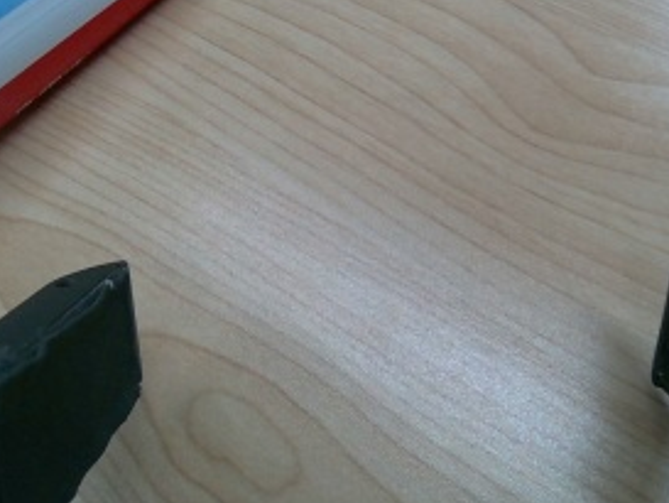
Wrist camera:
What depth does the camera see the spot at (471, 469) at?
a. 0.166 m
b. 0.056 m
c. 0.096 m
c. 0.096 m
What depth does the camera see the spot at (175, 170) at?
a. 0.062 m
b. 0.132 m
b. 0.132 m
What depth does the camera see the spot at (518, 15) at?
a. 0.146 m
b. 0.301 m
a. 0.146 m
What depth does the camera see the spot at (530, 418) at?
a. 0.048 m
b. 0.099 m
b. 0.099 m
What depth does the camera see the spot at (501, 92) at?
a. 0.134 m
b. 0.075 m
a. 0.134 m
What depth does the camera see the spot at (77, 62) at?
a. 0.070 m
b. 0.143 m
b. 0.143 m
